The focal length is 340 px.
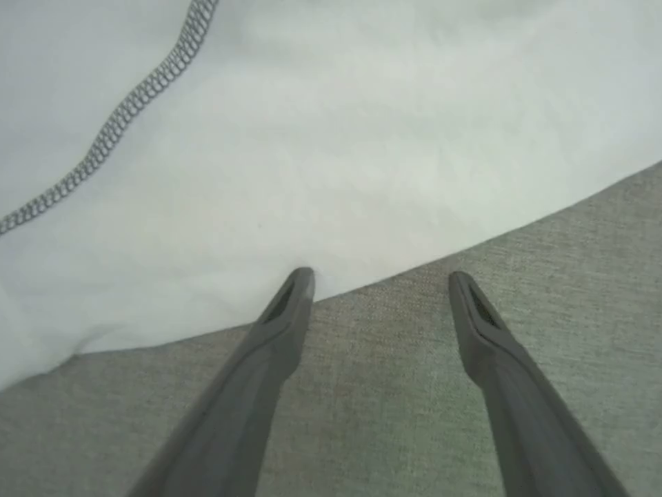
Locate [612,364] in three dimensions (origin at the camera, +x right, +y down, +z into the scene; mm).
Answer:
(89, 37, 97)

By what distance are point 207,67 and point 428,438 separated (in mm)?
138

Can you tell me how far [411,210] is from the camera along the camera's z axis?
10.6cm

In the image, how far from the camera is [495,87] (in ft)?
0.346

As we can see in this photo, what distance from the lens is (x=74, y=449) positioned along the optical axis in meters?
0.115

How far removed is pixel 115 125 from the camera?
0.382ft

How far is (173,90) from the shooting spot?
0.116 m

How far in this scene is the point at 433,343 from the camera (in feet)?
0.341

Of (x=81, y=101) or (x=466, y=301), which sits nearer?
(x=466, y=301)

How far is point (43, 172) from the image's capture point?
0.388 feet

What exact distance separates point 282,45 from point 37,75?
0.084m

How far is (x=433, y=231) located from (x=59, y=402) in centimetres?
13.2

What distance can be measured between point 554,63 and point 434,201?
0.205 ft

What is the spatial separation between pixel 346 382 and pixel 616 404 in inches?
3.35

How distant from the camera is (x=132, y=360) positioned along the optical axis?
0.114 m

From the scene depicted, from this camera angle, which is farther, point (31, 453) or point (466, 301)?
point (31, 453)

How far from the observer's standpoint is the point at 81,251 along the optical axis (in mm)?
116

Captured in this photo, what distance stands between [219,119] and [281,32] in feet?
0.117

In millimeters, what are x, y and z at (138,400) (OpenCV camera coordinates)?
(-60, 48, 113)

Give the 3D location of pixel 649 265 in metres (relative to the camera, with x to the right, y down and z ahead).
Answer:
(0.103, 0.006, 0.098)

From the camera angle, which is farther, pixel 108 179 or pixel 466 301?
pixel 108 179
